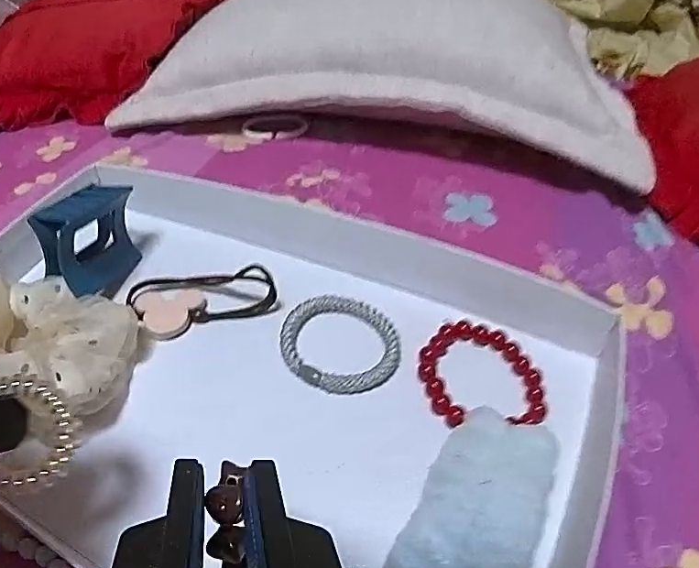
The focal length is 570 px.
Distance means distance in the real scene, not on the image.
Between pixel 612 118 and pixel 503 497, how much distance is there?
0.304 metres

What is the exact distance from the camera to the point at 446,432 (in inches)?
9.50

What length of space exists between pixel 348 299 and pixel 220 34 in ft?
0.878

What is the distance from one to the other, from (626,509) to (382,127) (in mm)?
333

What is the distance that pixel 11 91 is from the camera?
0.473 metres

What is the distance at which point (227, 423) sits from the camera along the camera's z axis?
24.0cm

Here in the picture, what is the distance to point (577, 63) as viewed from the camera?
1.302ft

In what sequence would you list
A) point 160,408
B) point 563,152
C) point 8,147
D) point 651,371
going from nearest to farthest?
1. point 160,408
2. point 651,371
3. point 563,152
4. point 8,147

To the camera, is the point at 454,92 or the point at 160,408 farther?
the point at 454,92

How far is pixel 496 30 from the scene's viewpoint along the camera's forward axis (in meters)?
0.384

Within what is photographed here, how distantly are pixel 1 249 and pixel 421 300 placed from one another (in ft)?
0.811

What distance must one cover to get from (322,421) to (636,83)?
0.517 m

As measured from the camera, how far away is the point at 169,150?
16.66 inches

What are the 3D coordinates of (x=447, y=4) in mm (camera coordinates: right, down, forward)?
(86, -215, 398)

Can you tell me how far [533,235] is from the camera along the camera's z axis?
0.353 m

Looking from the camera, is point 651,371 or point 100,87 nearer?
point 651,371

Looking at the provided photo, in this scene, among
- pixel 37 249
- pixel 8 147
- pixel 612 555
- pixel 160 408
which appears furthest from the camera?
pixel 8 147

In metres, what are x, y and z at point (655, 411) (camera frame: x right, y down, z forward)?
(0.160, 0.059, 0.254)

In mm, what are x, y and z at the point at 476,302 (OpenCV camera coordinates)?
(67, 9, 292)

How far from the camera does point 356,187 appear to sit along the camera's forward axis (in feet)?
1.259

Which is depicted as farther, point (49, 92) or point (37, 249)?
point (49, 92)

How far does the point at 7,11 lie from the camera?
0.732 metres

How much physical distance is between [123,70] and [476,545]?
0.486 metres
